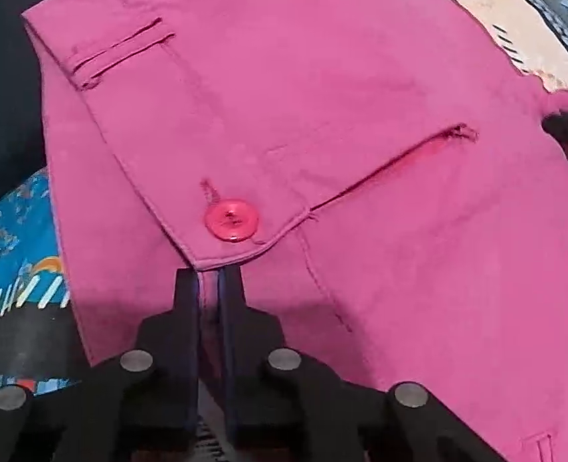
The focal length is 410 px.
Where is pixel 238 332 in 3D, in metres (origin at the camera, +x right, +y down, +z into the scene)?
(-0.009, 0.023, 0.089)

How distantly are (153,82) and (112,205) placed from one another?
56 millimetres

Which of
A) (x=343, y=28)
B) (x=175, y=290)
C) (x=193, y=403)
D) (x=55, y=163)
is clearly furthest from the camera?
(x=343, y=28)

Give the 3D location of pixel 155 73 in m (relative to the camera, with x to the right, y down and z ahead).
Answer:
(-0.049, -0.062, 0.146)

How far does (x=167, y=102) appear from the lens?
0.139 m

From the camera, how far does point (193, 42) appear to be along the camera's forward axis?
155mm

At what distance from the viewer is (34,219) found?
0.523 feet

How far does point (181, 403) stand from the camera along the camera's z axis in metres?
0.072

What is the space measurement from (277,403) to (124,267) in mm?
60

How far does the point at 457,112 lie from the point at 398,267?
80 mm

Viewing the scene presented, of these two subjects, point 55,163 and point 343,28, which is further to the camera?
point 343,28

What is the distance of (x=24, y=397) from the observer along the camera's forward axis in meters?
0.061

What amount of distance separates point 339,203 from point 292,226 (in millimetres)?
19

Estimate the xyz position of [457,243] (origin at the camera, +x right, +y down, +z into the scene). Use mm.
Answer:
(60, 6, 132)

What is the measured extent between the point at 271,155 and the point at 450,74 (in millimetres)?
110

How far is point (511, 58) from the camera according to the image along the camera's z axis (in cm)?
27.6

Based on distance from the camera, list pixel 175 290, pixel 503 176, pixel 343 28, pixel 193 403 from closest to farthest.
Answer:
pixel 193 403 < pixel 175 290 < pixel 503 176 < pixel 343 28

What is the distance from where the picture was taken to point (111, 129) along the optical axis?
131mm

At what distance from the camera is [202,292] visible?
0.106 metres

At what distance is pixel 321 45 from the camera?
0.537ft

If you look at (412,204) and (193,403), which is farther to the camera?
(412,204)

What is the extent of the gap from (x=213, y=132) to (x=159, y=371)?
0.085 metres

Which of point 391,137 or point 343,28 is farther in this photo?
point 343,28
